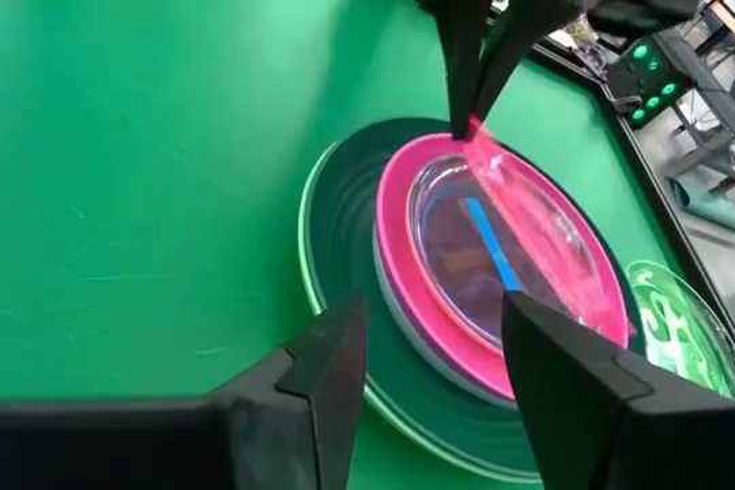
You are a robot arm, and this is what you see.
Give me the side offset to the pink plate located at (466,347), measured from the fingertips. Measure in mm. Close to 26 mm to the right.
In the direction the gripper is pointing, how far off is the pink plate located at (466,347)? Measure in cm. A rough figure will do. Roughly 9 cm.
